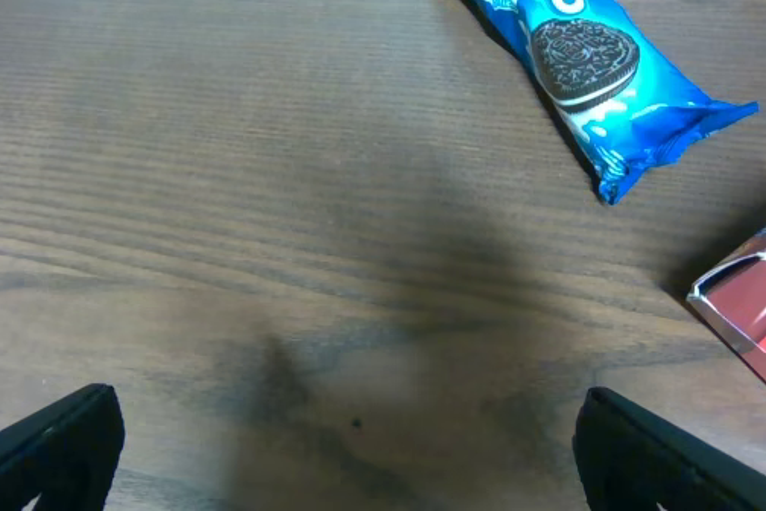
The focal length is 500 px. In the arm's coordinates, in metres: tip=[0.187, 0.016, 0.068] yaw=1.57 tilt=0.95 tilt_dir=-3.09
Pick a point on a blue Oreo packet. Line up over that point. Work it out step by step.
Blue Oreo packet: pixel (636, 113)
Where the gripper would land: (355, 450)
Error right in the picture ≈ 0.106 m
Error up in the picture ≈ 0.113 m
Picture right, in the arm's axes = (cos(yaw), sin(yaw)) = (cos(1.57), sin(1.57)) = (0.001, 1.000)
Picture up, in the arm's axes = (-sin(yaw), cos(yaw)) = (-1.000, 0.001)
Move = error right × picture right + error up × picture up = 0.106 × (0.001, 1.000) + 0.113 × (-1.000, 0.001) = (-0.113, 0.106) m
Target = tip + move = (0.187, 0.016) + (-0.113, 0.106) = (0.074, 0.122) m
Distance to move = √((-0.113)² + 0.106²) = 0.155 m
Lined up already (within 0.02 m)? 0.155 ≥ 0.02, so no
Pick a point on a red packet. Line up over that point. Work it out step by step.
Red packet: pixel (757, 297)
Where the gripper would land: (355, 450)
Error right in the picture ≈ 0.122 m
Error up in the picture ≈ 0.039 m
Picture right, in the arm's axes = (cos(yaw), sin(yaw)) = (cos(1.57), sin(1.57)) = (0.001, 1.000)
Picture up, in the arm's axes = (-sin(yaw), cos(yaw)) = (-1.000, 0.001)
Move = error right × picture right + error up × picture up = 0.122 × (0.001, 1.000) + 0.039 × (-1.000, 0.001) = (-0.039, 0.122) m
Target = tip + move = (0.187, 0.016) + (-0.039, 0.122) = (0.148, 0.138) m
Distance to move = √((-0.039)² + 0.122²) = 0.128 m
Lined up already (within 0.02 m)? 0.128 ≥ 0.02, so no
